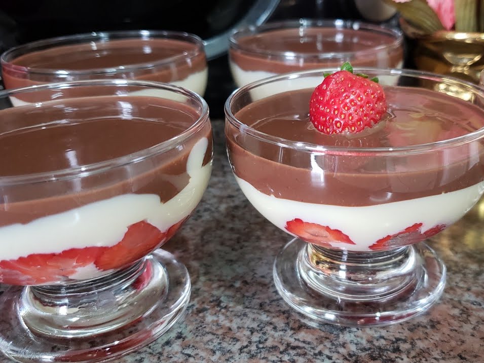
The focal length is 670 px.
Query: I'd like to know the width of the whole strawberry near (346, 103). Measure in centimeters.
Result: Somewhere near 3.0 centimeters.
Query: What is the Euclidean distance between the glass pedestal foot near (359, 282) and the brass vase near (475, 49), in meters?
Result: That's roughly 0.150 meters.
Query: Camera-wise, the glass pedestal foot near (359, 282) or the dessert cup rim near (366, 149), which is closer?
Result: The nearer one is the dessert cup rim.
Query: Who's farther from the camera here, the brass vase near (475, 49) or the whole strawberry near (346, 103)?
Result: Looks like the brass vase.
